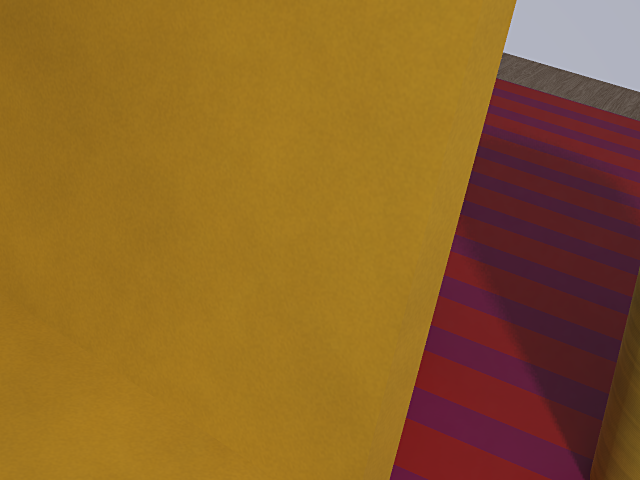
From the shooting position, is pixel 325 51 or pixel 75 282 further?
pixel 75 282

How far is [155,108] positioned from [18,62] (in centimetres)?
4.0

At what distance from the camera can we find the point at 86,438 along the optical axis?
194 mm

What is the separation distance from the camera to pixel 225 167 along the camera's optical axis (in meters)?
0.183

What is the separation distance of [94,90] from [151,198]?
0.079 ft

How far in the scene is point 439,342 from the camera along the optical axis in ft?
0.900

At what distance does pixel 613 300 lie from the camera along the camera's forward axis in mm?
319

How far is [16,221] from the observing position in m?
0.225

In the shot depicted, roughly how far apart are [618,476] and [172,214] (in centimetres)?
10.6

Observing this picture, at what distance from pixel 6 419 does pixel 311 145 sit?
0.262 feet

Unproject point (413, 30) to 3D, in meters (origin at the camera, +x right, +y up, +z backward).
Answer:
(0.014, 0.031, -0.153)

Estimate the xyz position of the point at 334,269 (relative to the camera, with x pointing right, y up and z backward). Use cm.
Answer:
(0.2, -0.5, -17.3)

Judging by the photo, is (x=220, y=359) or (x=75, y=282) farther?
(x=75, y=282)

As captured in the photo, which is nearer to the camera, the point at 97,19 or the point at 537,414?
the point at 97,19

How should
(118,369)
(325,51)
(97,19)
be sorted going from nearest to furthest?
(325,51) < (97,19) < (118,369)

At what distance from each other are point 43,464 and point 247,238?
0.179ft

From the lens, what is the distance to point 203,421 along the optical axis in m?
0.203

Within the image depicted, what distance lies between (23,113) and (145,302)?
0.048 metres

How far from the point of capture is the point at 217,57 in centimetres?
17.8

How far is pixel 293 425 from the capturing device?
0.188 m

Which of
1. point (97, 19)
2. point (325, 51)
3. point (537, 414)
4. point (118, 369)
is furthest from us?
point (537, 414)

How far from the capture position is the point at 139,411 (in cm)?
20.5

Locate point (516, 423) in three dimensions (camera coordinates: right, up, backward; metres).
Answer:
(0.047, -0.044, -0.246)
